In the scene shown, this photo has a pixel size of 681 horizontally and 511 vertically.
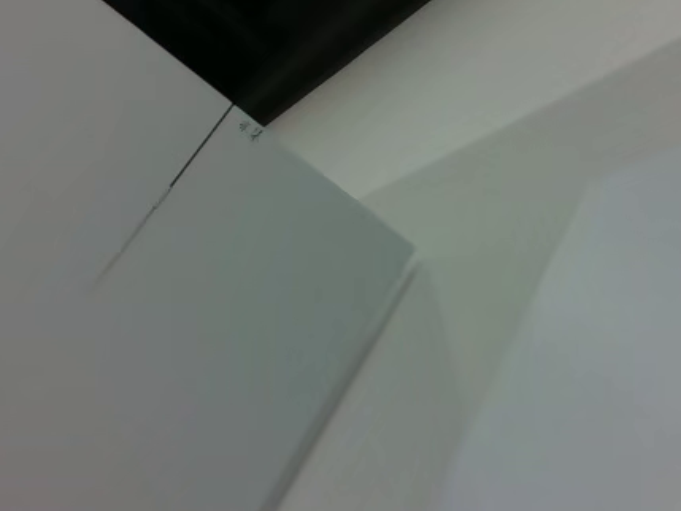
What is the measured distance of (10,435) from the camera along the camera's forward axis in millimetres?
1203

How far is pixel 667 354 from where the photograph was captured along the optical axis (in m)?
0.839

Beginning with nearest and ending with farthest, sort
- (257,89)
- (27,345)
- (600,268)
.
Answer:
(600,268), (27,345), (257,89)

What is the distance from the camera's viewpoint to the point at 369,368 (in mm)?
1348

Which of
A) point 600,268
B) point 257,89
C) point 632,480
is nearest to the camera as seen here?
point 632,480

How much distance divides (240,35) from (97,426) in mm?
2327

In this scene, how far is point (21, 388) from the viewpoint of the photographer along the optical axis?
1218 millimetres

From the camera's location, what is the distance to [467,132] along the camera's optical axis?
5.245 ft

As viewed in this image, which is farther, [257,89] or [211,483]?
[257,89]

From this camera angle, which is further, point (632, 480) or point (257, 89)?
point (257, 89)

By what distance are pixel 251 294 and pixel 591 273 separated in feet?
1.702

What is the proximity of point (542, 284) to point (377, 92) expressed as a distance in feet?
3.866

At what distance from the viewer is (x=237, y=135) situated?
1.390 meters

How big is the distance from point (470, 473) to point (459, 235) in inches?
19.18

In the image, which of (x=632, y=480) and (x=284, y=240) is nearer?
(x=632, y=480)

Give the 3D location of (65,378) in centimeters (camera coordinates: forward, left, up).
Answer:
(123.9, 34.3, -15.5)

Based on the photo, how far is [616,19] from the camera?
1.409 m

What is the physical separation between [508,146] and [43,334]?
2.299ft

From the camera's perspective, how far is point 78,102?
4.292 feet

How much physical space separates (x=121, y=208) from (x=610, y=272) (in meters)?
0.658

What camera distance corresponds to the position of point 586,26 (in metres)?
1.483

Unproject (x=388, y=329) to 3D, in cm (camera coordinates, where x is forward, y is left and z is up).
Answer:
(138.5, -6.9, -10.7)

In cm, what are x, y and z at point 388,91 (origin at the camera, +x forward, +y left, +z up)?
(211.8, -10.5, 36.1)
